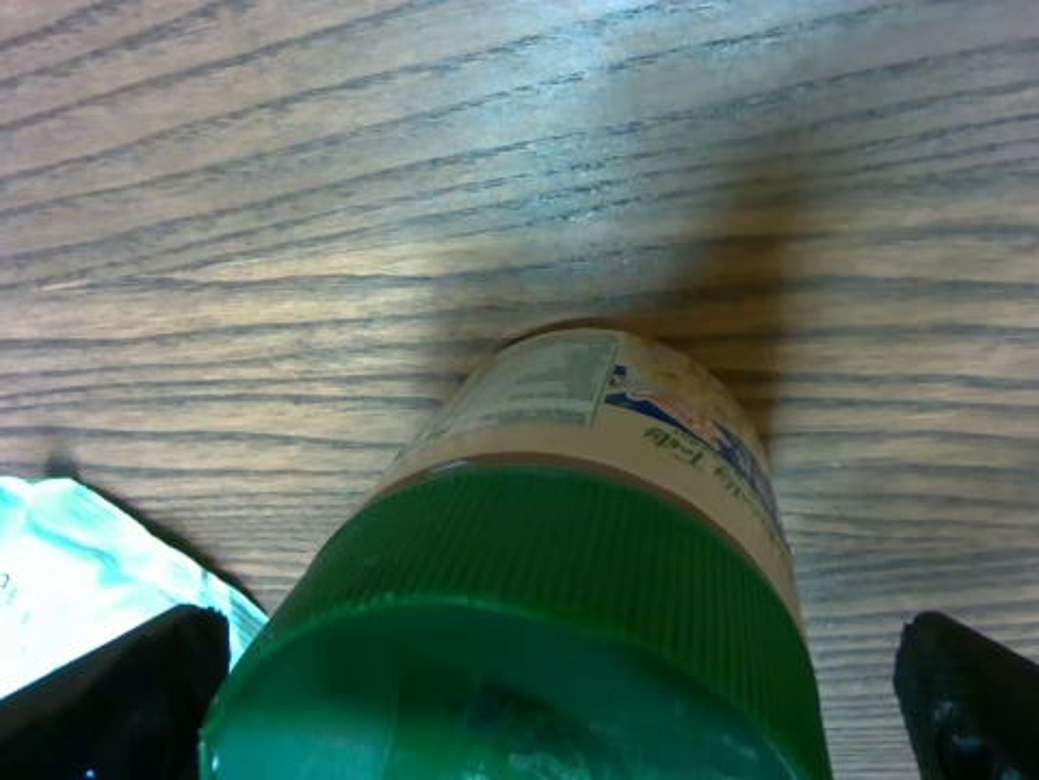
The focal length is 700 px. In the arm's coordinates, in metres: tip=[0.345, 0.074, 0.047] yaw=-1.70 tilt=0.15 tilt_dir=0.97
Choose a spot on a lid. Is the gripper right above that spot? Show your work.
Lid: at (527, 638)
Going straight down, the gripper lands at: (601, 463)
Gap right in the image ≈ 0.000 m
Gap up in the image ≈ 0.022 m (measured in the arm's xy plane; from this camera angle, the point appears below the landing spot)
Image right, in the arm's axes = (cos(yaw), sin(yaw)) = (cos(-1.70), sin(-1.70)) = (-0.129, -0.992)
Image up, in the arm's axes = (-sin(yaw), cos(yaw)) = (0.992, -0.129)
Move = gap right * image right + gap up * image up = 0.000 * (-0.129, -0.992) + 0.022 * (0.992, -0.129) = (0.022, -0.003) m
Goal = tip + move = (0.345, 0.074) + (0.022, -0.003) = (0.367, 0.071) m
Distance to move = sqrt(0.022^2 + (-0.003)^2) = 0.022 m
Lined up (within 0.02 m)? 0.022 >= 0.02, so no
